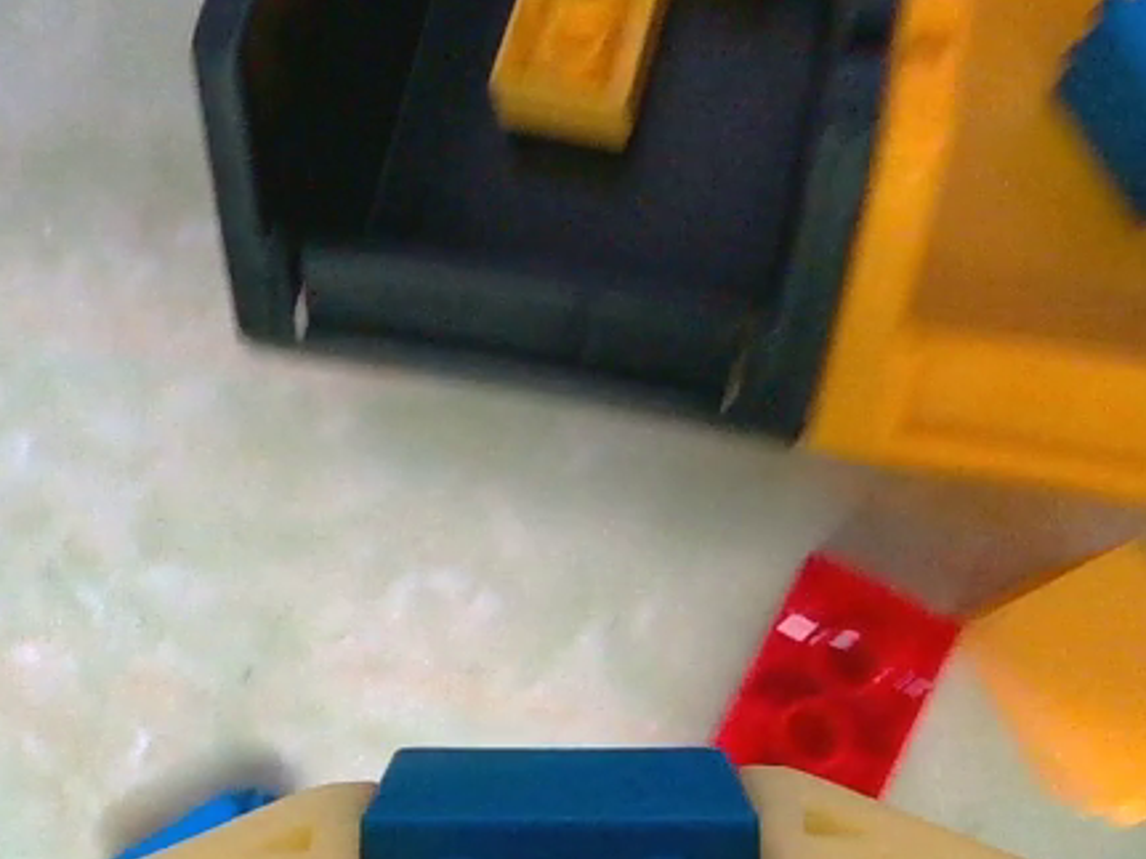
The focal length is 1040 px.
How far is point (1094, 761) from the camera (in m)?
0.181
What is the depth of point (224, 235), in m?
0.206
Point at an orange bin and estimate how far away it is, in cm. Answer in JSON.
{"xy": [1142, 384], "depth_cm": 18.1}
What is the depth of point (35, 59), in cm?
28.3
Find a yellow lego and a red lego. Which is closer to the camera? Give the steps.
Yellow lego: pixel (573, 62), depth: about 23.5 cm
Red lego: pixel (838, 682), depth: about 20.0 cm
Depths: 20.0 < 23.5
Closer: red lego
